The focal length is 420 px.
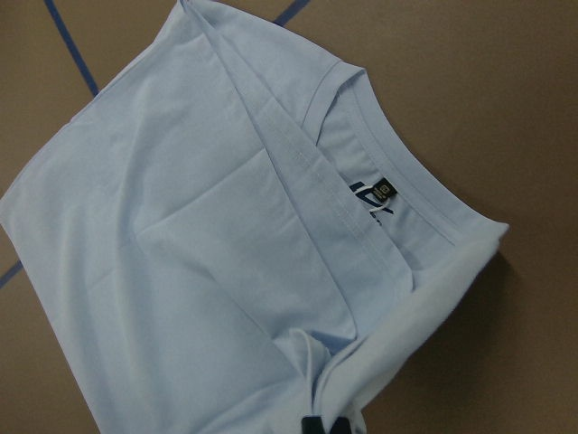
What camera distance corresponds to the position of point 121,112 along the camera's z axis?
0.41m

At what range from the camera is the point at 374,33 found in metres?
0.31

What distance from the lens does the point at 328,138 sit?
321 millimetres

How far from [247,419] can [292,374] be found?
5.2cm

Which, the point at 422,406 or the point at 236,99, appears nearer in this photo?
the point at 422,406

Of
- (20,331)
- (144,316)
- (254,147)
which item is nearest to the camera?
(254,147)

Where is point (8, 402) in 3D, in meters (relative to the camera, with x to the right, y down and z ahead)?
(-0.303, 0.201, 0.446)

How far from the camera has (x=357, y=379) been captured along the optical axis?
18.6cm

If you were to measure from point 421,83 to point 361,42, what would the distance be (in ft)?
0.19

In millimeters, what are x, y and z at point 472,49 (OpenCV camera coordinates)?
(125, -114, 286)

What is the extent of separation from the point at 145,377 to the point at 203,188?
0.577 feet

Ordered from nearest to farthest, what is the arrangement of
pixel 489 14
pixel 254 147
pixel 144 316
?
pixel 489 14
pixel 254 147
pixel 144 316

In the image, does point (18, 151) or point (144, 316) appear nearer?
point (144, 316)

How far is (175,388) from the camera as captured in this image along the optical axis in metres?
0.36

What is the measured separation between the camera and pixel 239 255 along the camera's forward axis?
13.35 inches

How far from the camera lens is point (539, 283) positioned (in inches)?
10.39

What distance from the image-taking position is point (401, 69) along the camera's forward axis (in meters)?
0.30

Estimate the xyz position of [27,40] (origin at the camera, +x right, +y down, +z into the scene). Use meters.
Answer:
(-0.294, -0.197, 0.466)

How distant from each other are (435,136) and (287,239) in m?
0.13

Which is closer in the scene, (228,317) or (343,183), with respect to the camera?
(343,183)

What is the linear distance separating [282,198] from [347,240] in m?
0.06

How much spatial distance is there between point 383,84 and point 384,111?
0.02 meters

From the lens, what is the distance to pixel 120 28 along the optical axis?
1.350ft
